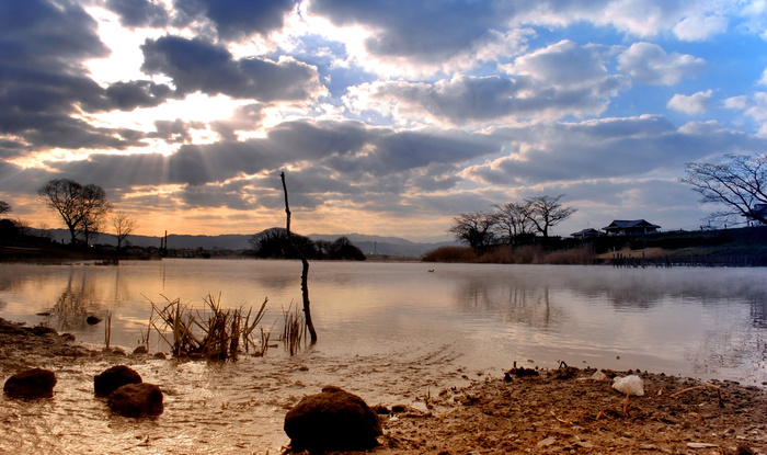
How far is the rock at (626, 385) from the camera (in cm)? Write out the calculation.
Edge pixels: (612, 383), (643, 386)
Physical span ≈ 33.1 cm
Span in the image = √((643 - 612)² + (386 - 383)²) = 31 px
Focal length ≈ 490 px
Depth = focal length · physical span / span in the image = 490 · 33.1 / 31 = 523.2 cm
